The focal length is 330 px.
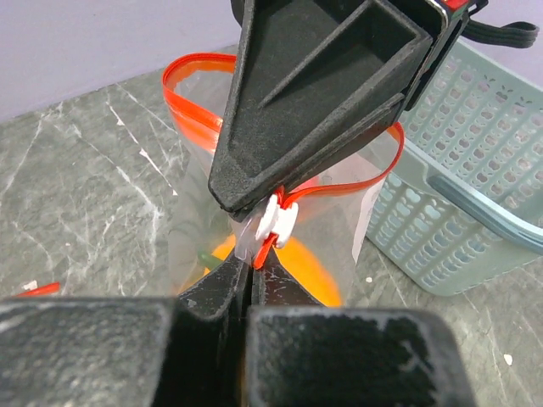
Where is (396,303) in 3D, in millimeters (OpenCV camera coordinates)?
(140, 108, 368)

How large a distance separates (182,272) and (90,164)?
204mm

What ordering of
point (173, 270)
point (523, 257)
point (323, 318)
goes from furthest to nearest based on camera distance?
point (173, 270) → point (523, 257) → point (323, 318)

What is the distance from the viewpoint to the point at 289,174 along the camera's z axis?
11.0cm

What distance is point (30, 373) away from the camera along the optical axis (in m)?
0.030

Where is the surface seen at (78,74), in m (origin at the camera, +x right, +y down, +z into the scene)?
(-0.287, -0.196, 0.490)

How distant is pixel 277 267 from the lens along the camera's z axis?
0.347 feet

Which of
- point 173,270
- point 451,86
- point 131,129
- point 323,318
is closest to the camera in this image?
point 323,318

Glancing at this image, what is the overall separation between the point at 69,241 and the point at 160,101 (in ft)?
0.843

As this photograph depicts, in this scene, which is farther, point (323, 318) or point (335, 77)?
point (335, 77)

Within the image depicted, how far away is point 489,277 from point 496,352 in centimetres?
10.1

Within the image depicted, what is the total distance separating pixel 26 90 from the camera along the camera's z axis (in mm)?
461

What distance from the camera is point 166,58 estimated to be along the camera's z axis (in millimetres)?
566

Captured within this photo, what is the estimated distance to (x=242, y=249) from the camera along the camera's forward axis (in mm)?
112

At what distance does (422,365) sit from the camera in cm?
3.2

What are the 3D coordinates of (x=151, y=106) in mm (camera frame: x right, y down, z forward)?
(-184, -153, 510)

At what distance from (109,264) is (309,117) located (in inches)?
12.94

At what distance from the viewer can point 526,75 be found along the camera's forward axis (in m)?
0.609

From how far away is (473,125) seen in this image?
1.320ft

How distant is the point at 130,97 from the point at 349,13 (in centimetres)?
48.5

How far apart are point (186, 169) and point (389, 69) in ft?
1.239

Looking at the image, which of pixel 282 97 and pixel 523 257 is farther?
pixel 523 257

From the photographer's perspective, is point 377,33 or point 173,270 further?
point 173,270
